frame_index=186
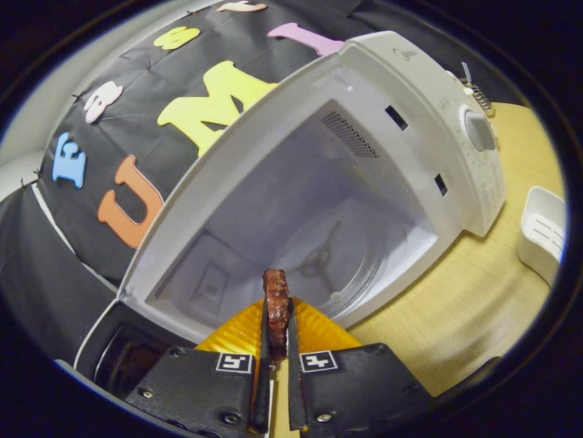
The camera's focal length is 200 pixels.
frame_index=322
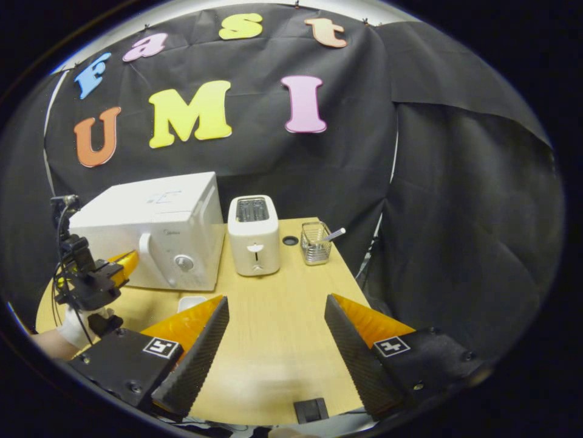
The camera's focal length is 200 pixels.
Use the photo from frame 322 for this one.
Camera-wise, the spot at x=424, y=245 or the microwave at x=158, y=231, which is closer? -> The microwave at x=158, y=231.
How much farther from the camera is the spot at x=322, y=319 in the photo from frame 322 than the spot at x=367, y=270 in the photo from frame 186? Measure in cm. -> 16.9 cm.
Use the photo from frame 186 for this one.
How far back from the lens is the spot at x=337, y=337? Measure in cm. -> 8.2 cm.
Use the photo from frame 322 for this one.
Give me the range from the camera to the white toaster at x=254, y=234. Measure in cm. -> 43.2 cm.
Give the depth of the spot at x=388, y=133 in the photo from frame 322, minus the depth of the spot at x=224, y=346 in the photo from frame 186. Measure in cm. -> 70.8 cm.
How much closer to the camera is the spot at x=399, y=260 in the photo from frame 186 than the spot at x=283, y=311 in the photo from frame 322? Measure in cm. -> 21.5 cm.
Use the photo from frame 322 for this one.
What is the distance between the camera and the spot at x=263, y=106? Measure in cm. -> 66.4 cm.
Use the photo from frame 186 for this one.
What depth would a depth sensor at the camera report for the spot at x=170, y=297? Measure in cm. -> 15.9 cm.
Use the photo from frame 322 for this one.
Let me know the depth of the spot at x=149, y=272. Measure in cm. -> 34.6 cm.
